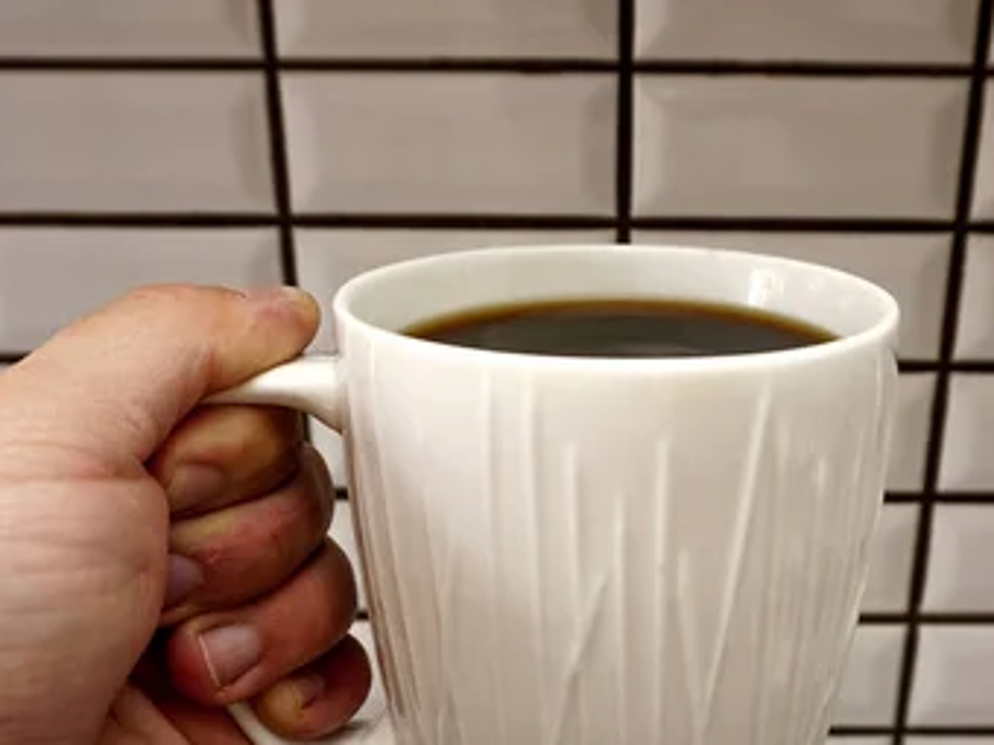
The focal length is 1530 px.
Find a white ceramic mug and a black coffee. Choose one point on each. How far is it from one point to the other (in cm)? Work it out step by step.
White ceramic mug: at (600, 550), depth ~ 20.4 cm
Black coffee: at (621, 328), depth ~ 25.1 cm
Gap across the image ~ 3.5 cm
Depth gap = 25.1 - 20.4 = 4.7 cm
Distance = sqrt(gap across the image**2 + depth gap**2) = sqrt(3.5**2 + 4.7**2) = 5.9 cm
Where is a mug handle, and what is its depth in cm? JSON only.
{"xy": [358, 737], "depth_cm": 26.0}
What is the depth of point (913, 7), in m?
0.304
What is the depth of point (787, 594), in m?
0.214
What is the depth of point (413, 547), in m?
0.217
